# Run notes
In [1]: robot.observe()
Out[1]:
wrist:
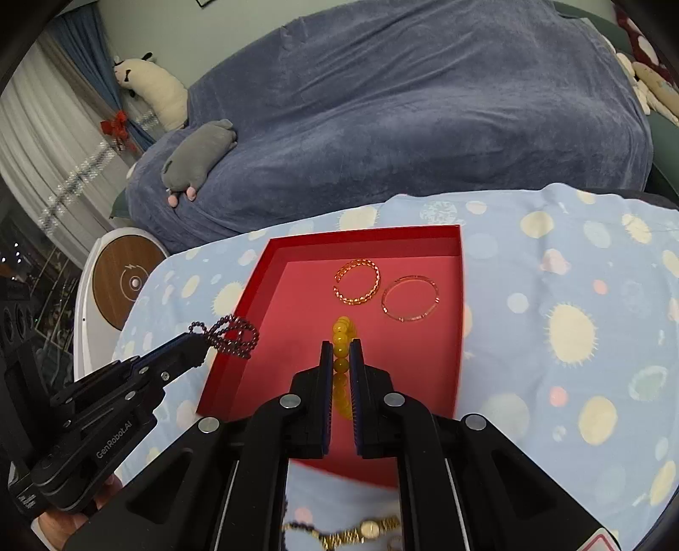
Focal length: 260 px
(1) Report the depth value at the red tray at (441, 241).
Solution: 0.27 m
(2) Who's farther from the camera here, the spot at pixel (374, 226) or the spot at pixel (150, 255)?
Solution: the spot at pixel (150, 255)
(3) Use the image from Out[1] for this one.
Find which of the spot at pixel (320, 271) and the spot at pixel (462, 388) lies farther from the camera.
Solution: the spot at pixel (320, 271)
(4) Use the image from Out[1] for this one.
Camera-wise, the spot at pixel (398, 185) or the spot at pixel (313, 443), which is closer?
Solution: the spot at pixel (313, 443)
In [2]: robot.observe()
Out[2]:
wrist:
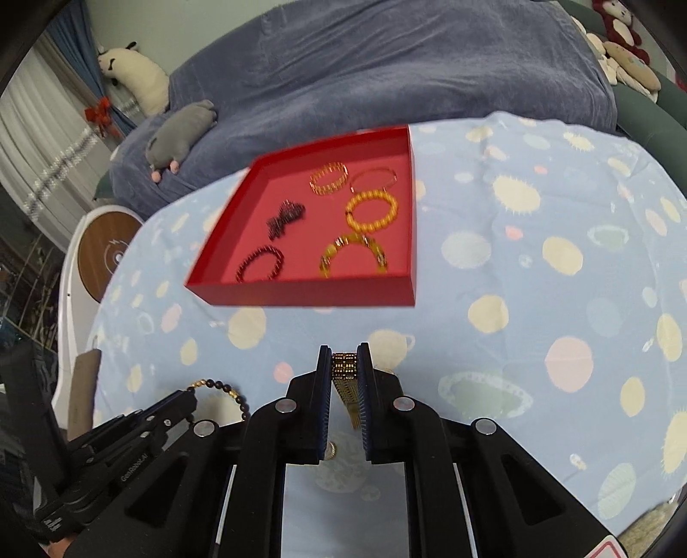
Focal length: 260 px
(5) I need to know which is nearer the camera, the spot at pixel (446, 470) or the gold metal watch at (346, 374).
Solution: the spot at pixel (446, 470)
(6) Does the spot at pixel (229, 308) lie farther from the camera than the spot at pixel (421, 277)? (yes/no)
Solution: yes
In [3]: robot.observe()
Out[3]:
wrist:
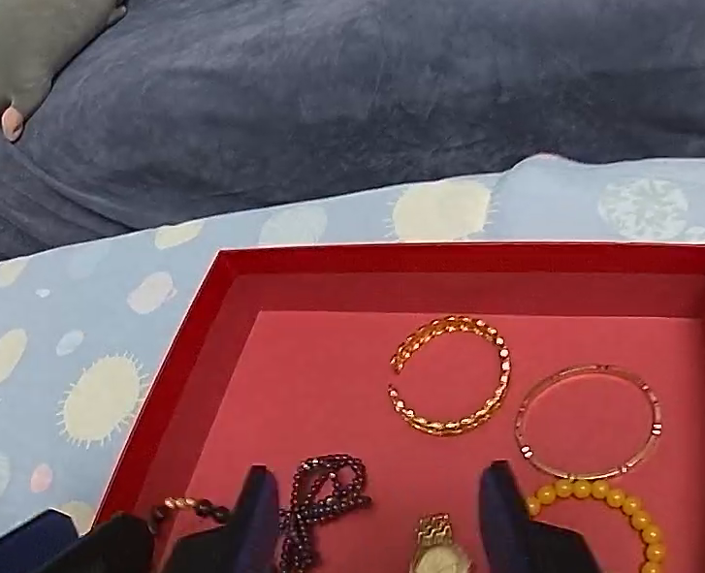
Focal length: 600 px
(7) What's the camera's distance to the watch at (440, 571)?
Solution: 0.20 m
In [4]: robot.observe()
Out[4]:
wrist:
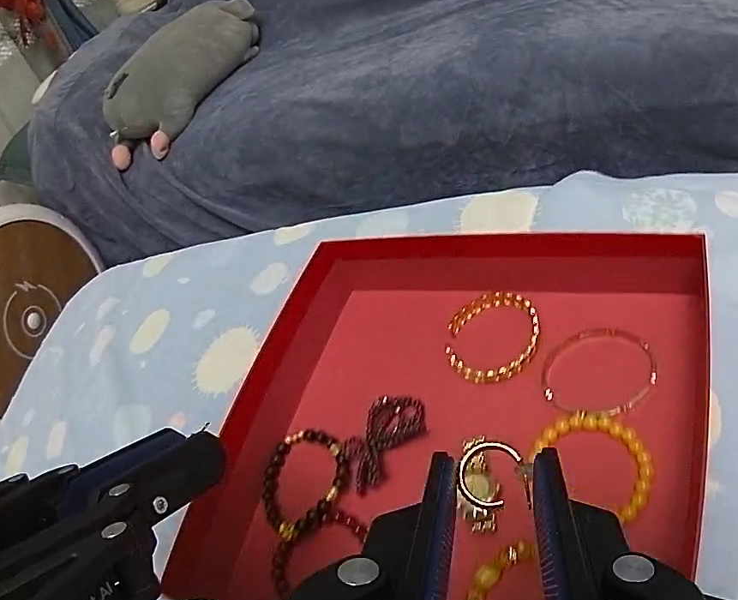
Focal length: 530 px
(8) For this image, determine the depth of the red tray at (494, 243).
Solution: 0.30 m
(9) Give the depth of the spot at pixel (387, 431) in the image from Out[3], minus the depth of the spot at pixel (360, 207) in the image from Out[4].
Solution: -0.66 m
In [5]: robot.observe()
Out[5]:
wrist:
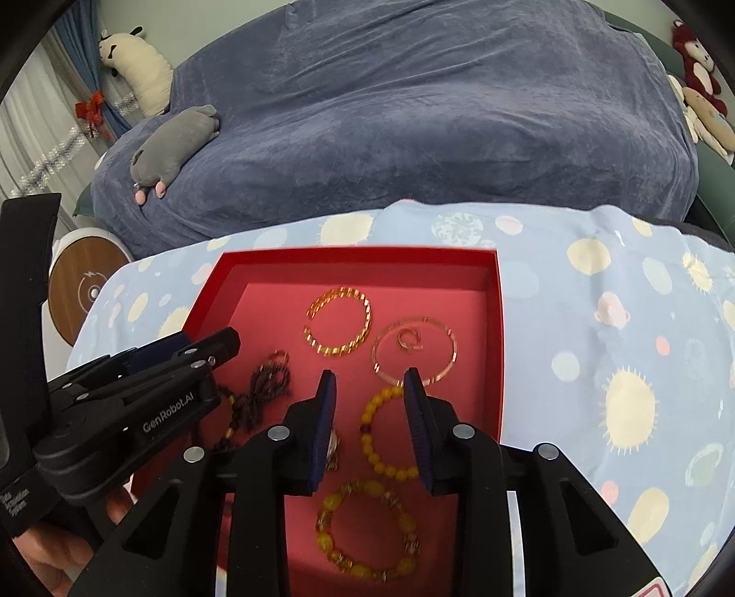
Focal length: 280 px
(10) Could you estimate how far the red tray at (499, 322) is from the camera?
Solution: 0.15 m
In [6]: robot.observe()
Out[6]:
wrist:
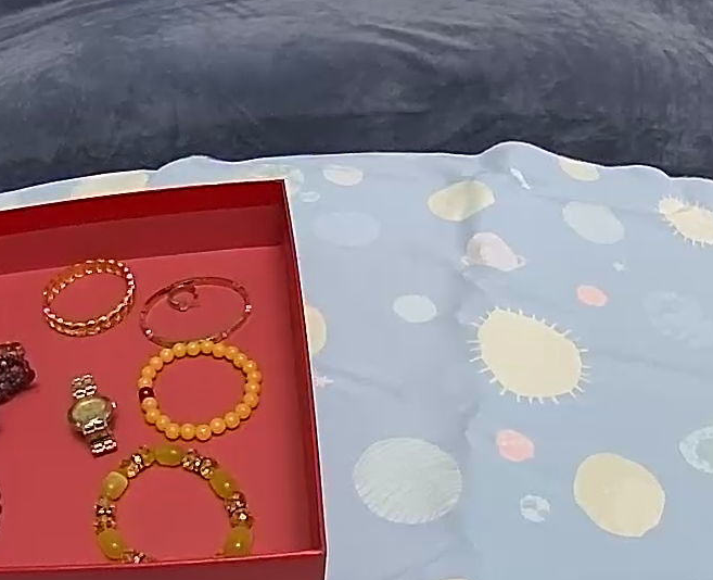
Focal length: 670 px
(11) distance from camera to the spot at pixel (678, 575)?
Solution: 0.26 m
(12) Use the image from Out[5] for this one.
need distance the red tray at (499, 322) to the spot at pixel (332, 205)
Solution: 0.66 m
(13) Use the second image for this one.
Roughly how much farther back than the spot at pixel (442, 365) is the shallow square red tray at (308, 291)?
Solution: 0.04 m
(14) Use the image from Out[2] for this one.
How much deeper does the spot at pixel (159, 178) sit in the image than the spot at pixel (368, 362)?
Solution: 0.81 m
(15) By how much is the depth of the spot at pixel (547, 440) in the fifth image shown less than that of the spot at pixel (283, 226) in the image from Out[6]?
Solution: 0.26 m
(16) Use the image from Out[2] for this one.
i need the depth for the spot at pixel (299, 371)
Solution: 0.22 m
